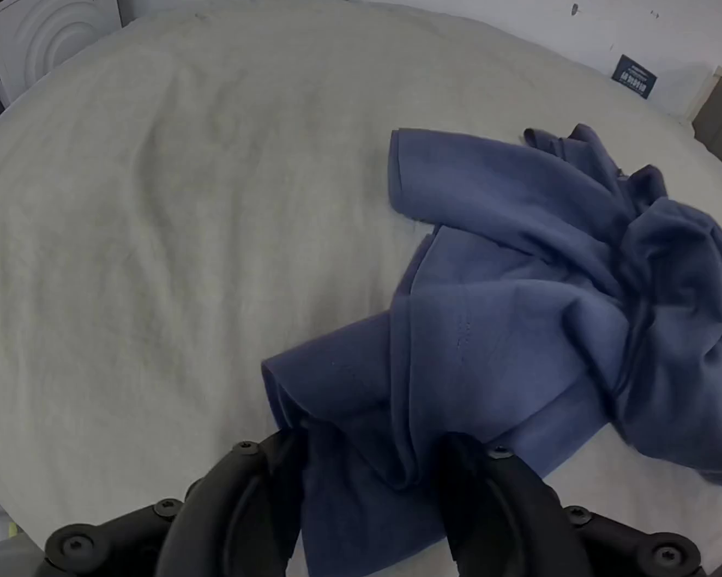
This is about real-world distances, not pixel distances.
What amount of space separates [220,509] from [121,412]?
0.070 metres

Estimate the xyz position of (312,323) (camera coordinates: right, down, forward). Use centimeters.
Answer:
(-2.0, 1.4, 12.4)

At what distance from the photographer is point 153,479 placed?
0.282 ft

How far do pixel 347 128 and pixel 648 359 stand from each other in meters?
0.231

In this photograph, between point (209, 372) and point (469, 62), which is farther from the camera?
point (469, 62)

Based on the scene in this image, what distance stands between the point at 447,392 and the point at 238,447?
0.083m

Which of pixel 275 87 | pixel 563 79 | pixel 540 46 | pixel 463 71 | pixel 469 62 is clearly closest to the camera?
pixel 275 87

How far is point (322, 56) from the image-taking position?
0.907 ft

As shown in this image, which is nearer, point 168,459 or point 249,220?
point 168,459

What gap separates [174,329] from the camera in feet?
0.385

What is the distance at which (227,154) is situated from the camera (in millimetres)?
175

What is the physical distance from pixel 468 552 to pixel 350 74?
346 millimetres

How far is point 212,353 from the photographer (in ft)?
0.376

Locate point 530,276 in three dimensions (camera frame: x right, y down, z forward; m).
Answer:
(0.101, -0.008, 0.169)

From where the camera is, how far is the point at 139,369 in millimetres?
107

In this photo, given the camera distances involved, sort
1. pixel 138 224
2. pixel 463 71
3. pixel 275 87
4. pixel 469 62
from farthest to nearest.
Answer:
pixel 469 62 → pixel 463 71 → pixel 275 87 → pixel 138 224

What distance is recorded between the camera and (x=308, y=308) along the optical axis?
0.127 m

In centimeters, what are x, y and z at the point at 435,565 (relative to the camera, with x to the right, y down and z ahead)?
(2.7, 10.5, 8.4)

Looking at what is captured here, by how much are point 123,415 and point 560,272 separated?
0.810 feet

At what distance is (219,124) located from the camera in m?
0.193

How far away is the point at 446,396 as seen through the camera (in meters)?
0.116

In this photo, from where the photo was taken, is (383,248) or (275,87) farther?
(275,87)

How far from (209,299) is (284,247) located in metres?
0.042
